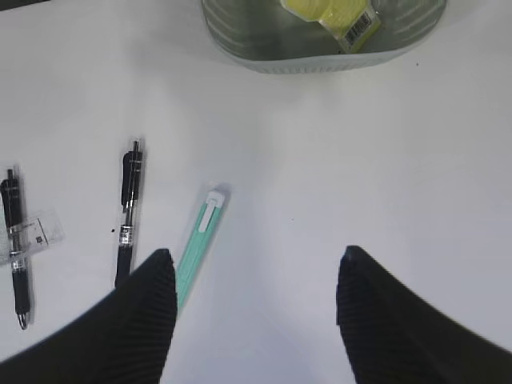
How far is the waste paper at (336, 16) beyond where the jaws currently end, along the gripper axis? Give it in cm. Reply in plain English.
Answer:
The fingertips would draw even with the waste paper at (336, 16) after a forward move of 22.2 cm.
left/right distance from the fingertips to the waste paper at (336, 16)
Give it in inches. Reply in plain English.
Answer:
Laterally, the waste paper at (336, 16) lies away from the gripper tips by 2.7 in right.
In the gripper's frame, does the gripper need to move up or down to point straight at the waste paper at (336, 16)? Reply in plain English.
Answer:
For pointing at the waste paper at (336, 16), the required vertical shift in the tool frame is up.
